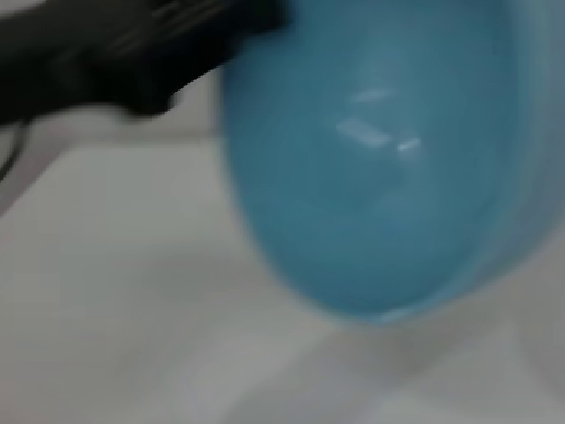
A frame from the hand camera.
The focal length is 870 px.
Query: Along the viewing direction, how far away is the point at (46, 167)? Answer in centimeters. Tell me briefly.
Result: It's 84.3 cm away.
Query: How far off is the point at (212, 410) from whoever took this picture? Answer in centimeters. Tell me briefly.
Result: Around 48.0 cm.
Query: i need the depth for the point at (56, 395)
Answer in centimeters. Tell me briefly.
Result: I'd say 57.5 cm.
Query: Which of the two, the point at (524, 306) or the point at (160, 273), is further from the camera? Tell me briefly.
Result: The point at (160, 273), by depth.
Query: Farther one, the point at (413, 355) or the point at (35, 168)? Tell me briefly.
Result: Farther: the point at (35, 168)
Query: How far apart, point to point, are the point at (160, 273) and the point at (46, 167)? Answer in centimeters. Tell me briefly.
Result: Straight line: 28.2 cm.
